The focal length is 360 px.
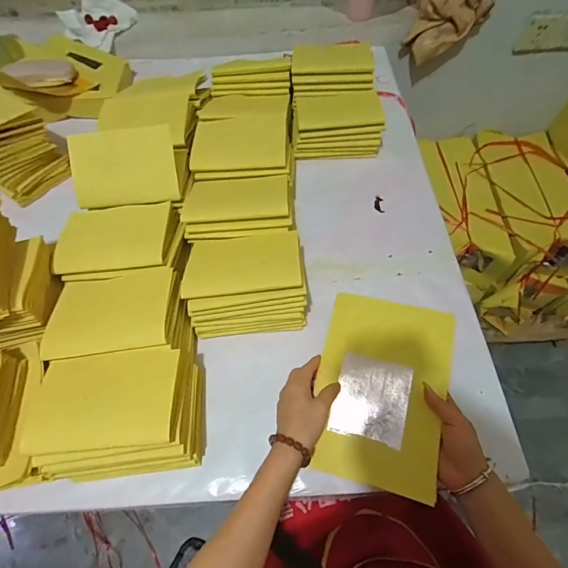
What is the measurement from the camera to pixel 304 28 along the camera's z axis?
0.93 metres

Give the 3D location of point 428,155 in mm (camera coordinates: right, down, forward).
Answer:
(479, -426, 1202)

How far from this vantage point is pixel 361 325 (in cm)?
48.7

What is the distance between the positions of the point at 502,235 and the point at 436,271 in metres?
0.53

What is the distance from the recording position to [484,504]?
371 mm

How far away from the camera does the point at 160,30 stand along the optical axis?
942 mm

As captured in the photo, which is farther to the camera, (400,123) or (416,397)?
(400,123)

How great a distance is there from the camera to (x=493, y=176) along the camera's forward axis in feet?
3.60

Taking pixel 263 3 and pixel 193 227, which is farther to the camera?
pixel 263 3

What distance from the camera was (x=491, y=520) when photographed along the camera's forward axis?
1.191 ft

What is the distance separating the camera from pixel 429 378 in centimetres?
45.3

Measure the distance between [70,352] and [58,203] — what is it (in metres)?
0.42

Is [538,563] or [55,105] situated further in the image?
[55,105]

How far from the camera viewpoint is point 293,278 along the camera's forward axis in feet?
1.54

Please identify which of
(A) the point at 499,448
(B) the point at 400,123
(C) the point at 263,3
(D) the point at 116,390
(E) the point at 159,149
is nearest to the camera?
(D) the point at 116,390

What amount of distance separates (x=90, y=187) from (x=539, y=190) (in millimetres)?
1181

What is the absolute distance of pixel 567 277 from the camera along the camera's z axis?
1086mm

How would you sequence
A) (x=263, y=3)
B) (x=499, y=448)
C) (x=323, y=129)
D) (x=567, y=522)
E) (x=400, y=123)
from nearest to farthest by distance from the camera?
(x=499, y=448) → (x=323, y=129) → (x=400, y=123) → (x=263, y=3) → (x=567, y=522)

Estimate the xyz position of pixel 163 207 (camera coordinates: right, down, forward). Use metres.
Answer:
(-0.183, -0.116, 0.548)

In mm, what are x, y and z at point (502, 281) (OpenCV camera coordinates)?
(643, -8, 1063)

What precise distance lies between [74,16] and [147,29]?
183 mm

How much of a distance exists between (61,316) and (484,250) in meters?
1.02

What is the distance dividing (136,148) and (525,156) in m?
1.19
